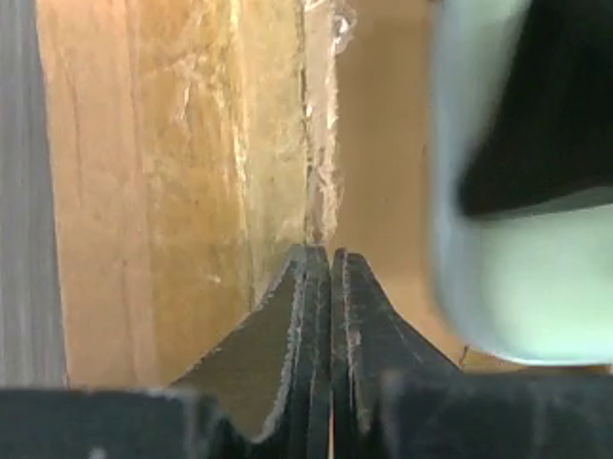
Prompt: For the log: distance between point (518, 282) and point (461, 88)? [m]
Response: roughly 0.059 meters

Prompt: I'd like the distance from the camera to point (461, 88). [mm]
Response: roughly 217 millimeters

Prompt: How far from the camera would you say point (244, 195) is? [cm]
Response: roughly 15.8 centimeters

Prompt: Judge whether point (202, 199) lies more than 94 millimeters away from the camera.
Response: yes

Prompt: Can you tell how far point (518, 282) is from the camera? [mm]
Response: roughly 214 millimeters

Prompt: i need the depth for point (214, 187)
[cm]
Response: roughly 15.8 centimeters

